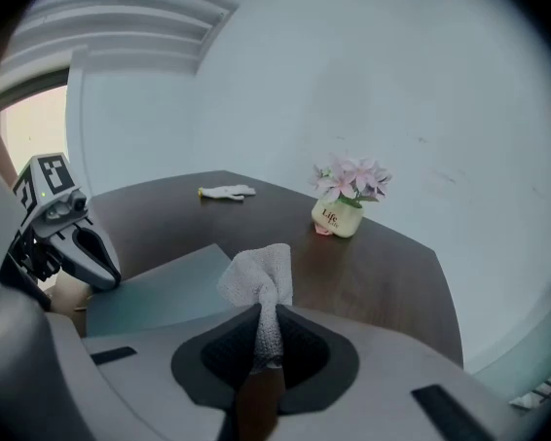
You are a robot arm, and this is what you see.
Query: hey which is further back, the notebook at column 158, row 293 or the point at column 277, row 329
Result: It would be the notebook at column 158, row 293.
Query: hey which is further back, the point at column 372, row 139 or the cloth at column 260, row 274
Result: It would be the point at column 372, row 139.
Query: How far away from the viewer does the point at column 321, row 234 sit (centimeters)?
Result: I'd estimate 36.0 cm.
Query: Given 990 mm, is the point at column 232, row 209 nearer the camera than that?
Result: yes
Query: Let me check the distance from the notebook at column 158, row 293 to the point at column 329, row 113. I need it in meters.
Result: Roughly 0.725 m in a straight line.
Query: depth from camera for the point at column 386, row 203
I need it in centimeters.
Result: It's roughly 46.9 cm from the lens.
